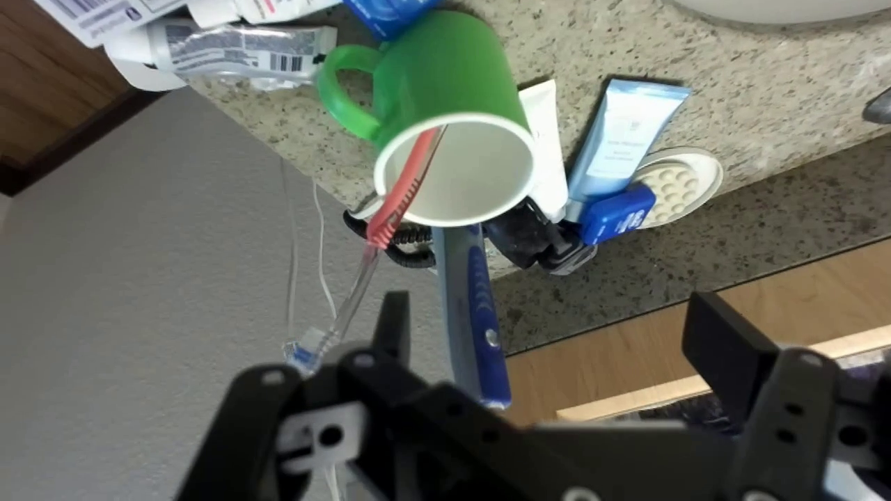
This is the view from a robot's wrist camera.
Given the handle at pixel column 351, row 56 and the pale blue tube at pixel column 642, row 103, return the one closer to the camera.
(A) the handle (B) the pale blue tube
A
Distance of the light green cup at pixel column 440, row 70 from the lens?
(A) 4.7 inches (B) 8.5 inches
B
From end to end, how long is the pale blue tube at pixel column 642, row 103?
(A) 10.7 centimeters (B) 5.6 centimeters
A
